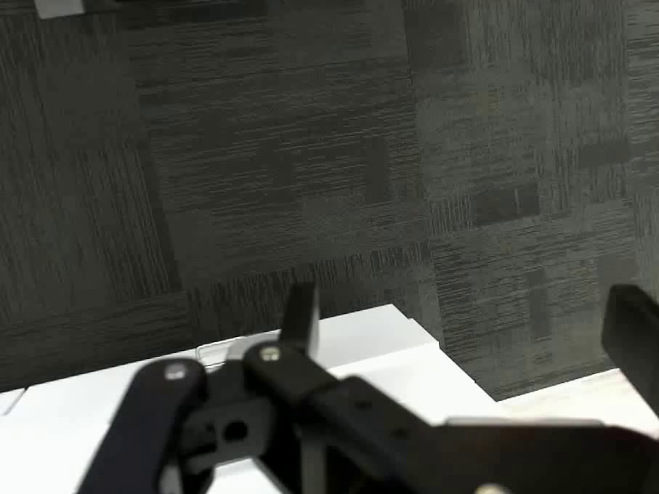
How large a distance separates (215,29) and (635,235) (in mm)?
1281

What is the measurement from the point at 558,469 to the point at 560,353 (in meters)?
1.626

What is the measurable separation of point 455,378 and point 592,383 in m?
0.961

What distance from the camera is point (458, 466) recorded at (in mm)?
74

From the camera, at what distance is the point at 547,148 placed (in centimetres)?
141.6

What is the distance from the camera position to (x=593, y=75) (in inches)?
55.18

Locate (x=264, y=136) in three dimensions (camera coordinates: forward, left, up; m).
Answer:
(1.269, 0.150, 0.259)

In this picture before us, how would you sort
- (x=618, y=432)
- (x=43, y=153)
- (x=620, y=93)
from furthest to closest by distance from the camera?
1. (x=620, y=93)
2. (x=43, y=153)
3. (x=618, y=432)

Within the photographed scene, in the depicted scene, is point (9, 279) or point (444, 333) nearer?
point (9, 279)

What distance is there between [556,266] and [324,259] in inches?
26.69

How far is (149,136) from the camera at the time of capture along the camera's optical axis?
122.1 cm

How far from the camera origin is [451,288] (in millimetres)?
1440

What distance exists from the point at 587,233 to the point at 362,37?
0.838 m

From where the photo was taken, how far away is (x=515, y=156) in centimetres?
140.2

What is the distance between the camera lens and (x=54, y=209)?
1.217 meters

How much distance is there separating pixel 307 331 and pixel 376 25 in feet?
4.158

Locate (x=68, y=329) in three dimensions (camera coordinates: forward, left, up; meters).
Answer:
(1.276, 0.601, -0.191)

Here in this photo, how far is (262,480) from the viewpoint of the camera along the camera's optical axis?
695mm

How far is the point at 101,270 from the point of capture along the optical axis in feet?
4.140

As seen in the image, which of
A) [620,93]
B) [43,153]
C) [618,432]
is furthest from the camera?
[620,93]

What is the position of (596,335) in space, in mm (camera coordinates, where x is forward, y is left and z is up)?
(1563, -809, -270)

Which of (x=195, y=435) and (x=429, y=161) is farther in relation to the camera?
(x=429, y=161)
